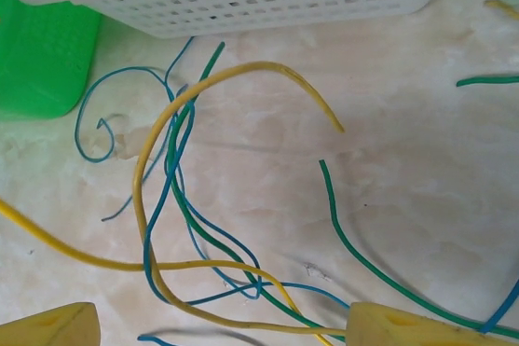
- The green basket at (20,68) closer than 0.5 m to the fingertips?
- yes
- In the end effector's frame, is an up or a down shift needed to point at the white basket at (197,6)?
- up
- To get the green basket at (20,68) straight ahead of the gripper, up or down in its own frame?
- up
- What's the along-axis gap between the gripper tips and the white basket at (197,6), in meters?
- 0.169 m
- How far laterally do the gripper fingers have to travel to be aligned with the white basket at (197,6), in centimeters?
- left 1.4 cm
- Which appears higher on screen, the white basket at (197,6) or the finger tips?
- the white basket at (197,6)
